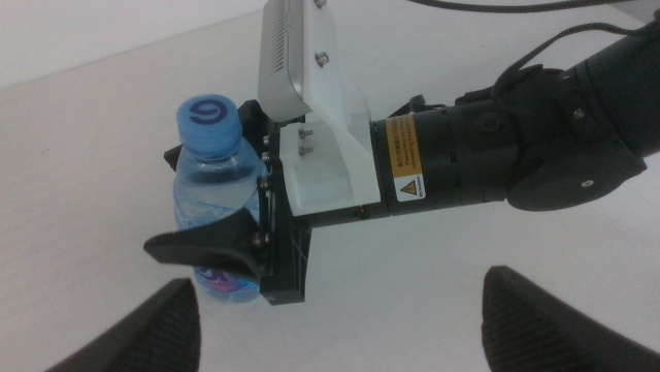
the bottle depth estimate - 24.9 centimetres.
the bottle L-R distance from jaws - Left by 6.2 centimetres.
